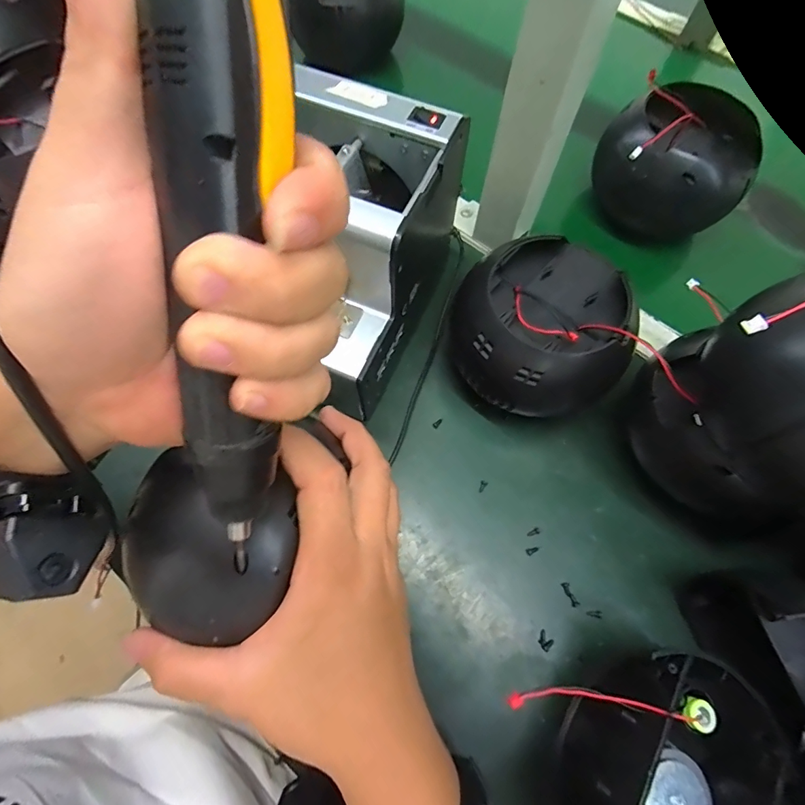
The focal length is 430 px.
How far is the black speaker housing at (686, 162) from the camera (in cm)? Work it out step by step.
Opposite edges: (593, 160), (761, 160)
Real span ≈ 15.1 cm
Span in pixels = 761 - 593 = 168 px
Depth = focal length · real span / span in pixels = 430 · 15.1 / 168 = 38.6 cm
